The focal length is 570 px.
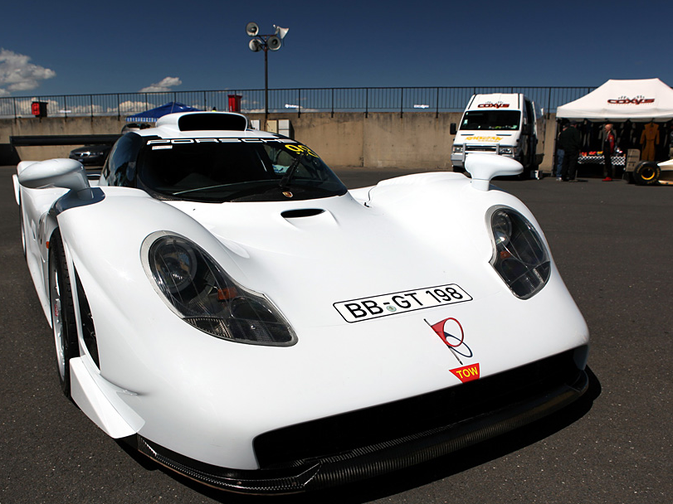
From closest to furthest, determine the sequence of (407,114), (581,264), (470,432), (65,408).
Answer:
1. (470,432)
2. (65,408)
3. (581,264)
4. (407,114)

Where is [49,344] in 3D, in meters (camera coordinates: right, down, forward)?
(-1.55, 0.50, 3.01)

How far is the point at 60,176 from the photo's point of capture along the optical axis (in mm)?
2164

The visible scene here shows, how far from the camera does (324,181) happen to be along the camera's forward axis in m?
3.29

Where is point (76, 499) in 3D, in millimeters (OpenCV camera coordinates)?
(-829, 790, 1768)

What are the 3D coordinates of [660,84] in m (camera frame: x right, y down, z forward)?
(9.37, -4.84, 16.88)

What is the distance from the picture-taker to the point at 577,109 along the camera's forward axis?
17.0m

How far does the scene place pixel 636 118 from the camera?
1666cm

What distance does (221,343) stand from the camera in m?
1.76

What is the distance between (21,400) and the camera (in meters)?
2.38

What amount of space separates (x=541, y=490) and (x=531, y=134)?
15.9 metres

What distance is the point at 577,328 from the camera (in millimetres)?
2222

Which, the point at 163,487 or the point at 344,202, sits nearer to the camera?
the point at 163,487

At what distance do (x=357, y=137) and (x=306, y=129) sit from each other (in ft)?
6.95

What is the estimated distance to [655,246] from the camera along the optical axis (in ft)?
19.6

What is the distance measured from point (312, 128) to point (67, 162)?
21209 millimetres

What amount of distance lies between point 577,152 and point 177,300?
587 inches

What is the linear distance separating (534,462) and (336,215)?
143 centimetres

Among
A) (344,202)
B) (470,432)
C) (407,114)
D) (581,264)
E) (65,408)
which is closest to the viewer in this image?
(470,432)

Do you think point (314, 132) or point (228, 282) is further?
point (314, 132)

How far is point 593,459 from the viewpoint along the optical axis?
6.74ft

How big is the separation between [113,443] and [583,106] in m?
17.8

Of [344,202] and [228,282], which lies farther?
[344,202]
